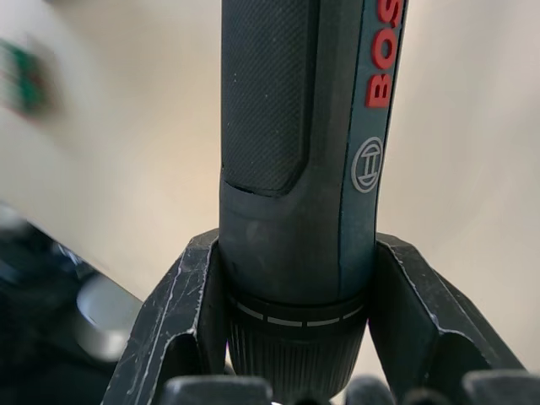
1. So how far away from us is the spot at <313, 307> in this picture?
71 mm
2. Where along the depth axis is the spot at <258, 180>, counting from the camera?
65 mm
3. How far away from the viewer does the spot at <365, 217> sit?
69 mm
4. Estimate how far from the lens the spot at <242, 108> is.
63 mm
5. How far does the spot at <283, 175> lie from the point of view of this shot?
63 mm
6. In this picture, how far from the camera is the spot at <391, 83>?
64 mm
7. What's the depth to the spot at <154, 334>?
58 mm
